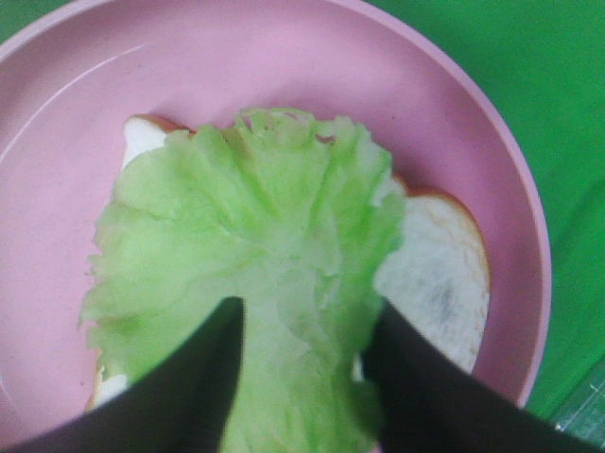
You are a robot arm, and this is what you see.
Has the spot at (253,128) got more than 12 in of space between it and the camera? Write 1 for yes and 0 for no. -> 0
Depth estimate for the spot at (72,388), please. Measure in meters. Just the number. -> 0.167
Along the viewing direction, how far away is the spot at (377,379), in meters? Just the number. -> 0.105
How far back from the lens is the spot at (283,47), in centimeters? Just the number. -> 15.5
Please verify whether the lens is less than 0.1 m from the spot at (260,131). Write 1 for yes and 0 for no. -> 0
